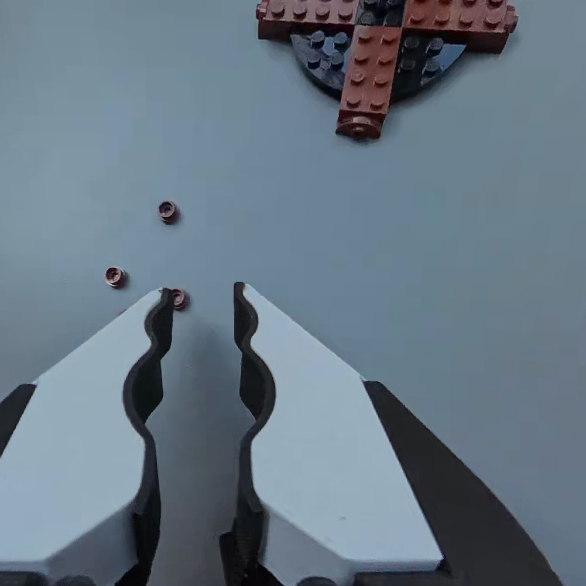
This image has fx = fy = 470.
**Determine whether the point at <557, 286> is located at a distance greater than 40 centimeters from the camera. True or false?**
False

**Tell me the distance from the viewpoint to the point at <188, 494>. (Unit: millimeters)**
155

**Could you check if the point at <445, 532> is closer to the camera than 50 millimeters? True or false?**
False

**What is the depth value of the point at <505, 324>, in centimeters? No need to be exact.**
17

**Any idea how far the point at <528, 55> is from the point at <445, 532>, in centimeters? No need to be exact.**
18

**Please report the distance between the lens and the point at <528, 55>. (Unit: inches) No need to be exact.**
8

